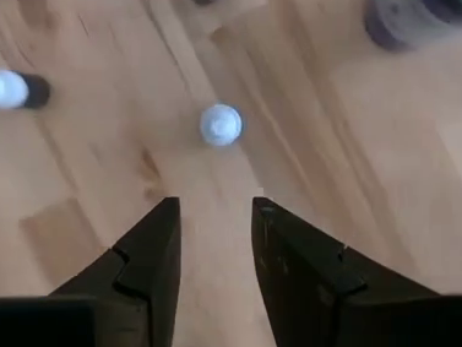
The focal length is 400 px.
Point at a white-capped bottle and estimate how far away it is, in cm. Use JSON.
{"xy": [219, 124], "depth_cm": 16.1}
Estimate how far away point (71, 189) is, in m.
0.215
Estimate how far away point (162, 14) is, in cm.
20.1
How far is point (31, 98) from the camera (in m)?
0.196
